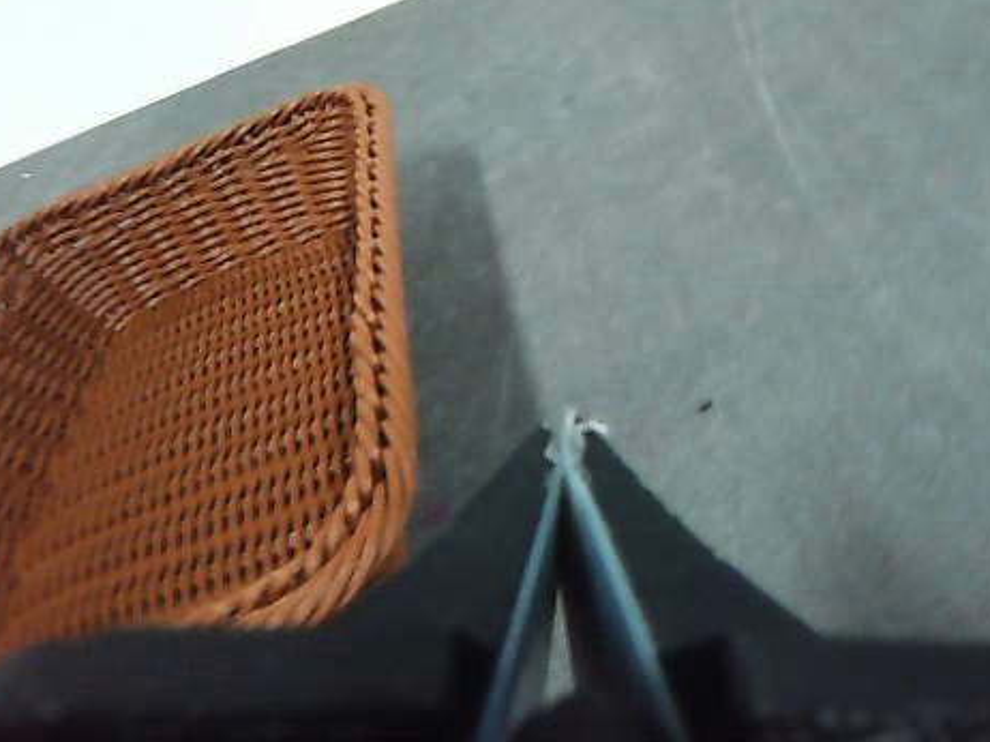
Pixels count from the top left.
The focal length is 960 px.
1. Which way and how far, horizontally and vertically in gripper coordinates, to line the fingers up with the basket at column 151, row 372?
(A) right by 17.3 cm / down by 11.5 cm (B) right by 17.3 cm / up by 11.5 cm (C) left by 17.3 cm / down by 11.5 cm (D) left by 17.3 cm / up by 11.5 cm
C
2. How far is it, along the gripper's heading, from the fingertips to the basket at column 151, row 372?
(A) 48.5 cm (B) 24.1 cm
B
